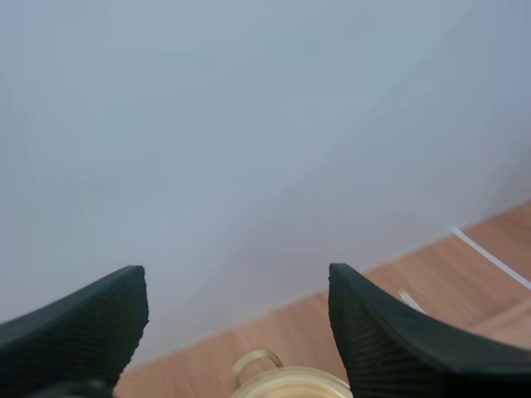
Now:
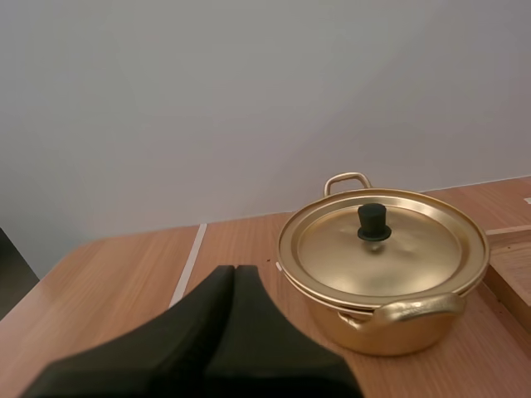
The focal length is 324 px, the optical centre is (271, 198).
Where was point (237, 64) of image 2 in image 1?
[95, 248]
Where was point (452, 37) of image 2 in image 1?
[337, 181]
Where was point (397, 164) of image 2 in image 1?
[292, 281]
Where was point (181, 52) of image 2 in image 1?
[1, 254]
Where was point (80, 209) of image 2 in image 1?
out of view
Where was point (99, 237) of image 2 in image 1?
out of view
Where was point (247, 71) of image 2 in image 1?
[111, 252]
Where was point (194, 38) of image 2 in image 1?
[20, 236]
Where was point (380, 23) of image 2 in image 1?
[266, 182]
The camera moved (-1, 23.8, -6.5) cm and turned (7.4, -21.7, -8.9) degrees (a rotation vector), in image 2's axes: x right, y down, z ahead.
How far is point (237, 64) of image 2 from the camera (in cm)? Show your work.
Match in image 1: (95, 248)
Lens distortion: small
Without the rotation = (95, 248) rotated by (-7.4, 21.7, 8.9) degrees = (222, 267)
Shift in y = 267 - 64 = 203 px
Pixels from centre = 267 - 198 = 69 px
Depth = (focal length * move down - pixels from centre * move ahead) / shift = (324 * 23.8 - 69 * (-6.5)) / 203 = (7711.2 - (-448.5)) / 203 = 8159.7 / 203 = 40.2 cm
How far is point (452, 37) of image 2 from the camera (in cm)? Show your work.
Match in image 1: (337, 181)
Lens distortion: small
Without the rotation = (337, 181) rotated by (-7.4, 21.7, 8.9) degrees = (482, 247)
Shift in y = 247 - 37 = 210 px
Pixels from centre = 247 - 198 = 49 px
Depth = (focal length * move down - pixels from centre * move ahead) / shift = (324 * 23.8 - 49 * (-6.5)) / 210 = (7711.2 - (-318.5)) / 210 = 8029.7 / 210 = 38.2 cm
